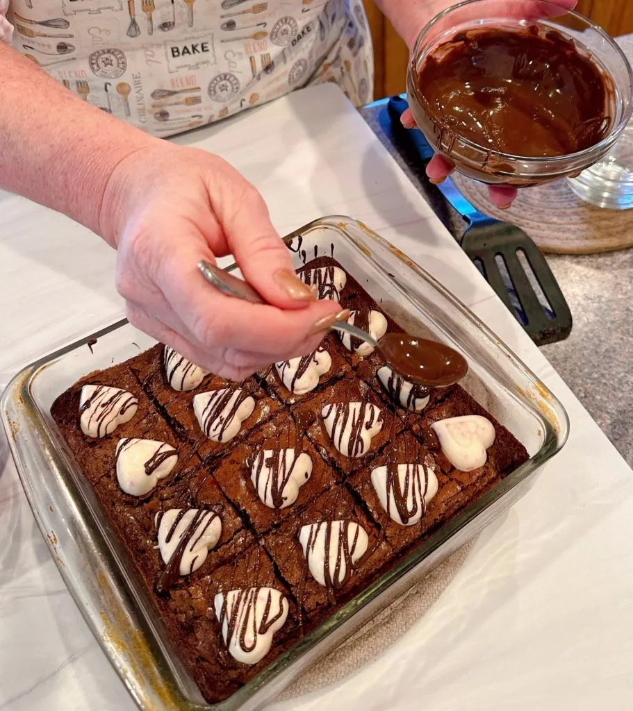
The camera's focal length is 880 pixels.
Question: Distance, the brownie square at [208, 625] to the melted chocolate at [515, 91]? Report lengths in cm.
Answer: 30.8 centimeters

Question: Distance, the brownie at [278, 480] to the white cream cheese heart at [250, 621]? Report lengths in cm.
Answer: 6.9 centimeters

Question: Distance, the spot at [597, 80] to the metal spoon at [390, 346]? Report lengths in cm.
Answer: 17.7 centimeters

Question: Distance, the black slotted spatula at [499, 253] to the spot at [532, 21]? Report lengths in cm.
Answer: 13.9 centimeters

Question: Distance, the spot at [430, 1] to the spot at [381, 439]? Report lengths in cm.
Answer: 25.7 centimeters

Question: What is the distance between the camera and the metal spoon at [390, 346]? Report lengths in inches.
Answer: 17.8 inches

